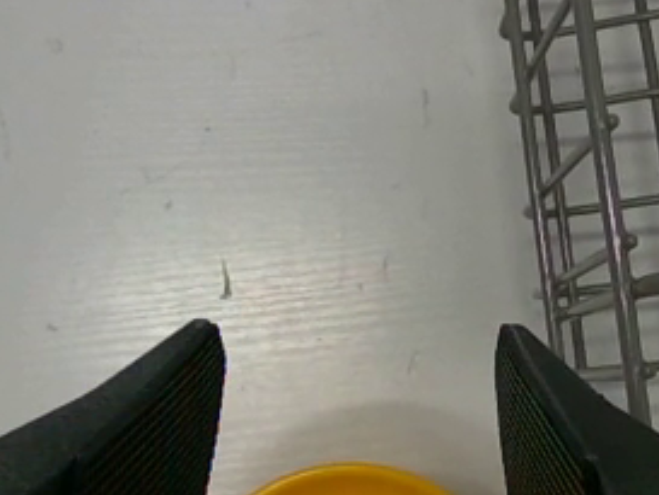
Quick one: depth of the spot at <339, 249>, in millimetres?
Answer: 371 millimetres
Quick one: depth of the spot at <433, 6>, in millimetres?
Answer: 384 millimetres
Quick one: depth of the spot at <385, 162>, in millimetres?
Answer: 376 millimetres
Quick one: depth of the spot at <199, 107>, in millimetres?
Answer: 383 millimetres
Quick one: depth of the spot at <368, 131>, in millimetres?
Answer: 378 millimetres
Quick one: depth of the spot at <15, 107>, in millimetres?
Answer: 387 millimetres
